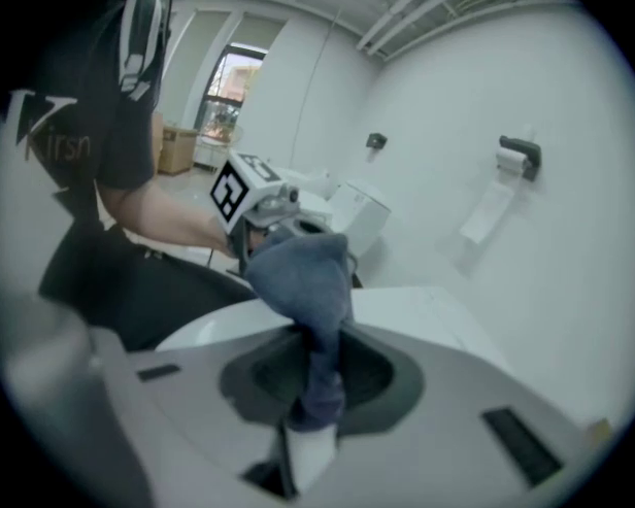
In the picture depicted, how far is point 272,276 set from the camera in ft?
0.35

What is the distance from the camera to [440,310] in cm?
31.8

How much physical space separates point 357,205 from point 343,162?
55.57 inches

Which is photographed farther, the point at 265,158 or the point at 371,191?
the point at 265,158

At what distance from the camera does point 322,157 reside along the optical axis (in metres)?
1.96

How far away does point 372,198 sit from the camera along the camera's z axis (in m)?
0.69

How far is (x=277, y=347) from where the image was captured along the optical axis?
70 mm

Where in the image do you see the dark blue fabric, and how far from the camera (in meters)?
(305, 280), 0.106 meters

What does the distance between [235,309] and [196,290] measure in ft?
0.38

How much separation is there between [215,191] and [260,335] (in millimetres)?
166

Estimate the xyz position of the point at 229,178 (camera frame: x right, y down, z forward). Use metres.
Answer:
(-0.095, -0.080, 0.145)

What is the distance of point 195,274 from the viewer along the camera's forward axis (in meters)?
0.24

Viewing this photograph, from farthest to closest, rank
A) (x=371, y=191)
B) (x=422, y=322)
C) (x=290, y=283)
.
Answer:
(x=371, y=191) > (x=422, y=322) > (x=290, y=283)

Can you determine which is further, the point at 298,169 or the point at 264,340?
the point at 298,169

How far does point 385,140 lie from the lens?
1.08 m

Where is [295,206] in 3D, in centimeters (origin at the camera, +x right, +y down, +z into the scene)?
(-3.0, -6.4, 20.4)

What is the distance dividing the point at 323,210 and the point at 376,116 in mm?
1463

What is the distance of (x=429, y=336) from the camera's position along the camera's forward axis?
9.18 inches
